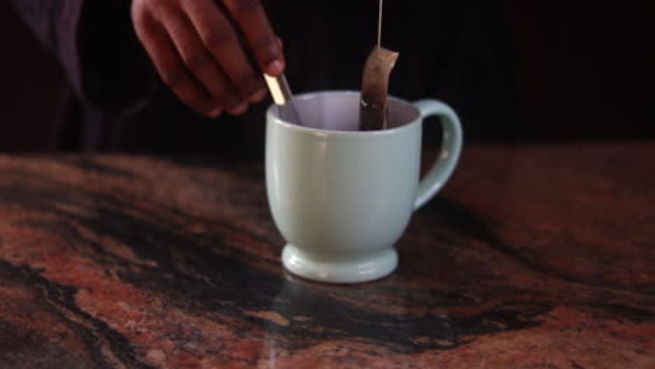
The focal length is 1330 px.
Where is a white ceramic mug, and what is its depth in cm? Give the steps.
Pixel: (350, 183)
Edge pixels: (284, 266), (419, 101)
Size in pixels = √((419 - 284)² + (266 - 101)²) = 213 px
Actual size ≈ 12.8 cm
Distance from the camera = focal length · actual size / size in pixels = 1330 · 12.8 / 213 = 79.9 cm
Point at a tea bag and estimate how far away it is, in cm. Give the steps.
Pixel: (375, 90)
Edge pixels: (370, 129), (382, 48)
Size in pixels = √((382 - 370)² + (129 - 48)²) = 82 px
Actual size ≈ 4.9 cm
Distance from the camera = focal length · actual size / size in pixels = 1330 · 4.9 / 82 = 79.5 cm
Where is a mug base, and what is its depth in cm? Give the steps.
Pixel: (339, 266)
Edge pixels: (283, 263), (395, 267)
Size in pixels = √((395 - 283)² + (267 - 263)²) = 112 px
Actual size ≈ 6.9 cm
Distance from the camera = focal length · actual size / size in pixels = 1330 · 6.9 / 112 = 81.9 cm
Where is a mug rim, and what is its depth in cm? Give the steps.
Pixel: (343, 132)
Edge pixels: (266, 112), (420, 119)
Size in pixels = √((420 - 266)² + (119 - 112)²) = 154 px
Actual size ≈ 9.3 cm
Distance from the camera = focal length · actual size / size in pixels = 1330 · 9.3 / 154 = 80.3 cm
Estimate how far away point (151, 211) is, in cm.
92.5
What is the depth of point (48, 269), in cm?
82.3
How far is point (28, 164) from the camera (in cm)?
100.5
